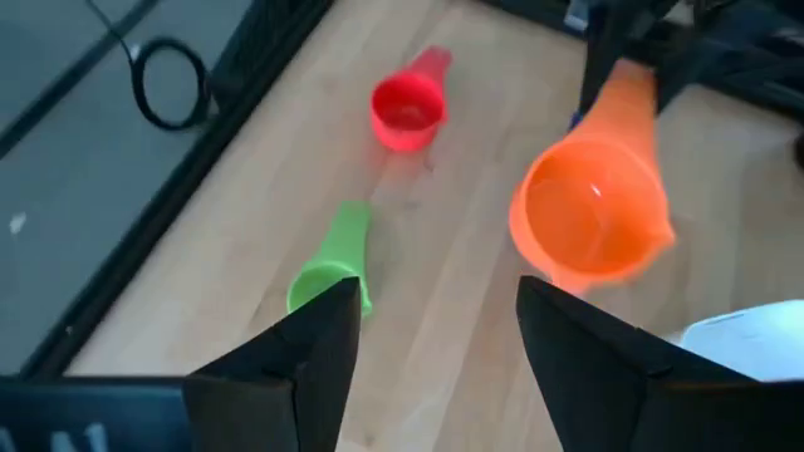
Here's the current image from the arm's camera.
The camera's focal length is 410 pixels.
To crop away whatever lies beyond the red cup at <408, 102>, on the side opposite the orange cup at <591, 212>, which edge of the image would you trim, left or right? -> left
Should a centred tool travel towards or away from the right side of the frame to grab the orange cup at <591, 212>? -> towards
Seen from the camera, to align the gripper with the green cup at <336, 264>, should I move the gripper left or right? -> left
